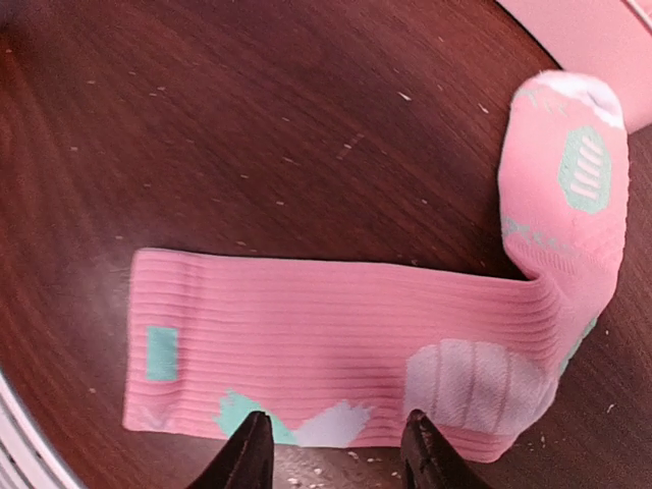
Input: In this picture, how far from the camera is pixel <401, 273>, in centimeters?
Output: 15.2 cm.
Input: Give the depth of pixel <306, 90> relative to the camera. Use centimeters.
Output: 17.2 cm.
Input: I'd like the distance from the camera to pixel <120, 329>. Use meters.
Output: 0.146 m.
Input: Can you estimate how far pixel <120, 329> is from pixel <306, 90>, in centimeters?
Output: 15.6 cm.
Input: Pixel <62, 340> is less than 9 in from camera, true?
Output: Yep.
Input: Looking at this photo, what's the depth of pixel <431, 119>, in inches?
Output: 6.8 in.
